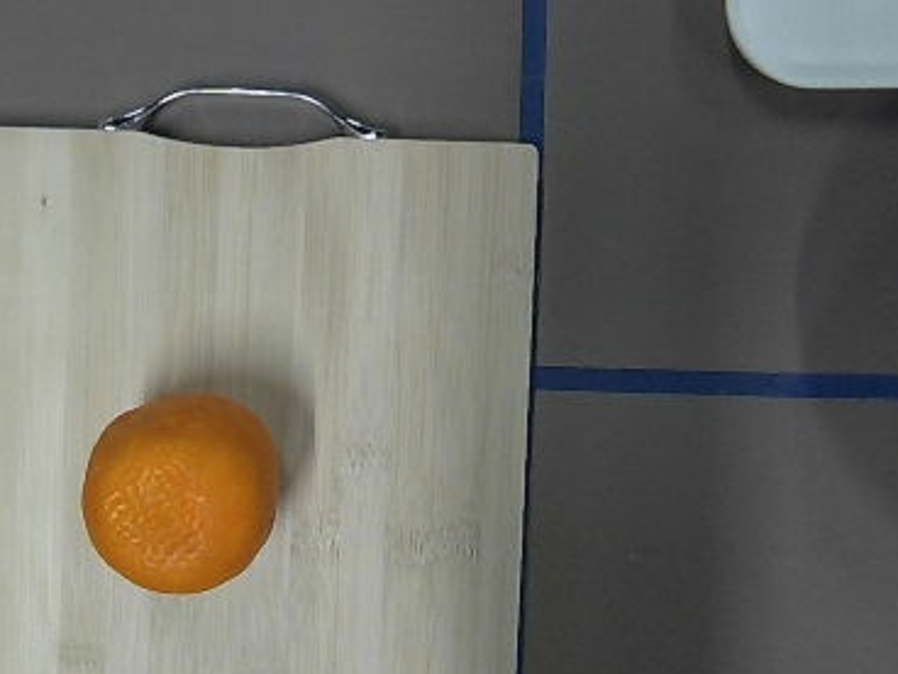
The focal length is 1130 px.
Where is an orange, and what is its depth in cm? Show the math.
Location: (184, 467)
Endpoints: (180, 394), (180, 592)
Apparent size = 592 - 394 = 198 px
True size ≈ 7.1 cm
Depth = focal length · true size / apparent size = 1130 · 7.1 / 198 = 40.5 cm
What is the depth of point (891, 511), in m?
0.458
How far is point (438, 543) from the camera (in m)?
0.459
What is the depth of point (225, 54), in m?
0.461
